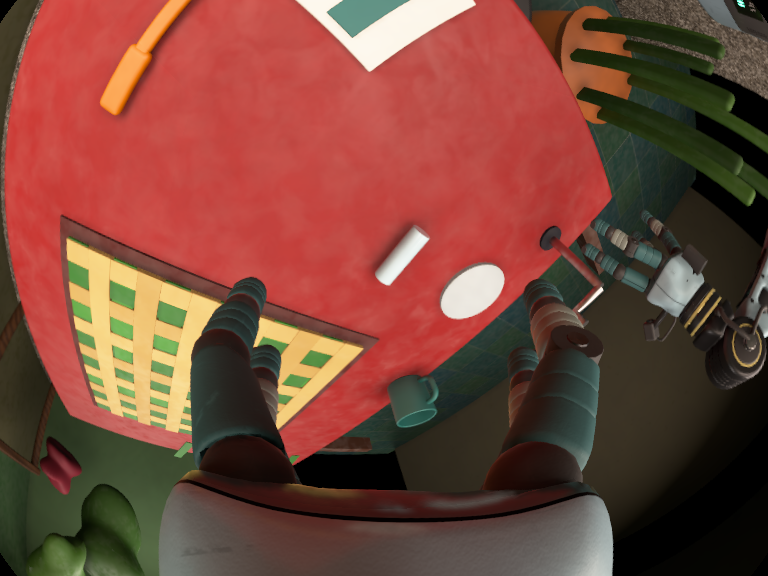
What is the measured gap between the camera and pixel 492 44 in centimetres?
20.2

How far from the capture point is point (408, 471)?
3.364m

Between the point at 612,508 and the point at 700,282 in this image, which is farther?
the point at 612,508

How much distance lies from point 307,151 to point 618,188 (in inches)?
84.05

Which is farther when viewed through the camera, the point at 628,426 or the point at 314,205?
the point at 628,426

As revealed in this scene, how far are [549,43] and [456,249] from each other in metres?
0.885

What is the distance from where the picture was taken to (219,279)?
31.3cm

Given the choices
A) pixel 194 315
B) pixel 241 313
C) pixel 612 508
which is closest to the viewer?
pixel 241 313

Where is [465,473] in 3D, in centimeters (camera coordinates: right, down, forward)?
(97.4, 221.8, 276.0)

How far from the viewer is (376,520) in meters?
0.026

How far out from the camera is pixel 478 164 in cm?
30.1

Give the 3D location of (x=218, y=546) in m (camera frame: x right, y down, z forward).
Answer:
(-0.020, 0.032, 0.020)

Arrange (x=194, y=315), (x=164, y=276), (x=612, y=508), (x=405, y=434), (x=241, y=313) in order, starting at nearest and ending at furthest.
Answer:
(x=241, y=313), (x=164, y=276), (x=194, y=315), (x=612, y=508), (x=405, y=434)

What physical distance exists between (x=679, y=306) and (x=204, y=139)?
520 millimetres

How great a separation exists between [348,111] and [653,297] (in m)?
0.383

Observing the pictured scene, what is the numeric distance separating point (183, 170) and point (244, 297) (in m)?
0.225

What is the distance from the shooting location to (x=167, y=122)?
17.8 centimetres

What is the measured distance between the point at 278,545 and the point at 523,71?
38.5cm

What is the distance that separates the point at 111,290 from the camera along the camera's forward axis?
0.832 feet

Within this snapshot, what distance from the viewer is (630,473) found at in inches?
56.59

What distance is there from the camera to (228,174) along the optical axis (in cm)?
23.7

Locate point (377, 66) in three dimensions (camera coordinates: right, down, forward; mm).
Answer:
(-6, -206, 205)

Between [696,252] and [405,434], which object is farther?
[405,434]
